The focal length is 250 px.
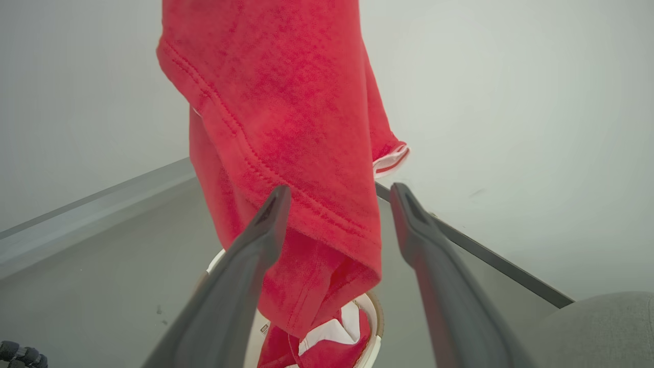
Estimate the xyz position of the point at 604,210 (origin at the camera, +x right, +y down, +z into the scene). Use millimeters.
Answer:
(555, 16, 489)

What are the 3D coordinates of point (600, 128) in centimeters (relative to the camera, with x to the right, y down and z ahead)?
(46.5, -12.9, 41.4)

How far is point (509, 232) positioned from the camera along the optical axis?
0.548m

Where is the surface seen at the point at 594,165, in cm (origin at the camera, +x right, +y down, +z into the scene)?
(48.9, -7.0, 44.8)

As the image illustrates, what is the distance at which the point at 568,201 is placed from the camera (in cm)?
49.4

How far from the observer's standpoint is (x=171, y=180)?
70.7 centimetres

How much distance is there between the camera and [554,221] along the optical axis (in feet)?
1.680

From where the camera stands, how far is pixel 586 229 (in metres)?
0.504

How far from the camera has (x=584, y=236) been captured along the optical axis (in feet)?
1.658

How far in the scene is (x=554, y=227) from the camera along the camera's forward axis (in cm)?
51.6

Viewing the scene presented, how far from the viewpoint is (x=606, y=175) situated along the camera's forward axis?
46.3 cm

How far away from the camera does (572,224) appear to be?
19.84 inches
